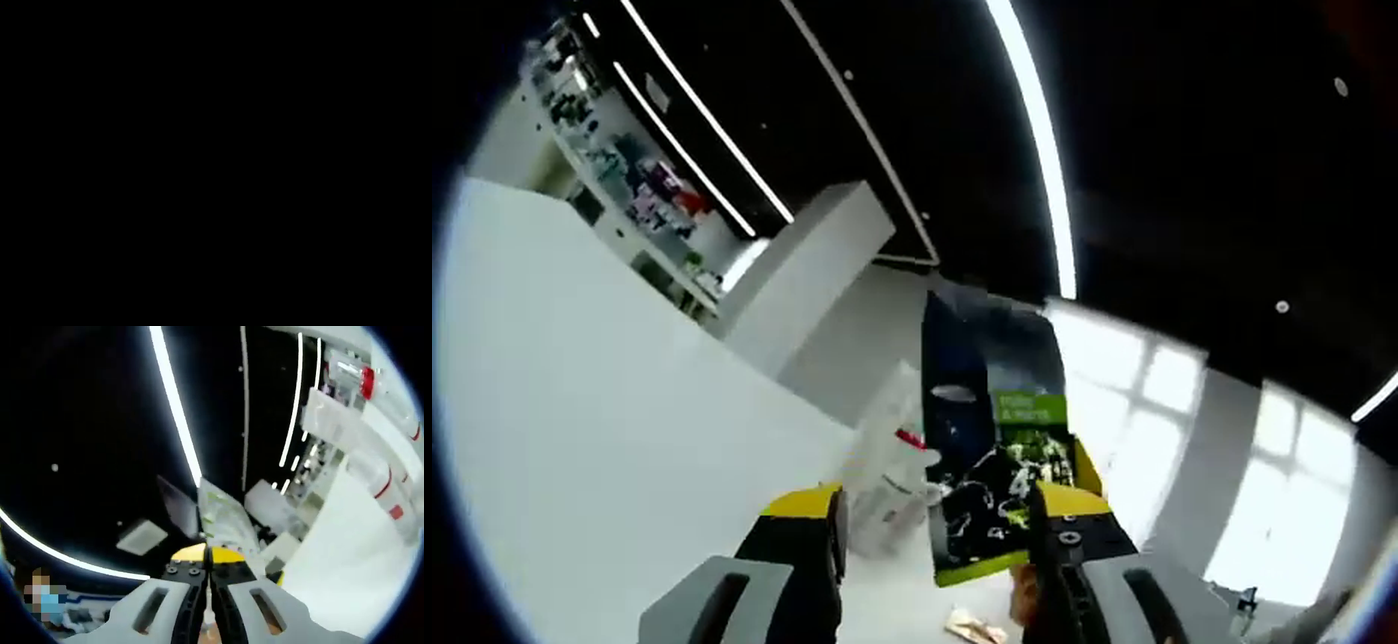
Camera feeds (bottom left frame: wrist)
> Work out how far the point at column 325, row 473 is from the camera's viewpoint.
around 1906 mm
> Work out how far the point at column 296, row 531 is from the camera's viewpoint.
around 2946 mm
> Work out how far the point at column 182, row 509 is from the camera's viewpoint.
around 928 mm
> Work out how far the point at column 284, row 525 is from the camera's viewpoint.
around 3629 mm
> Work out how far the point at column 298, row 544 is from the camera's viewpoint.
around 1617 mm
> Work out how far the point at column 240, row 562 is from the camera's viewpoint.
around 82 mm
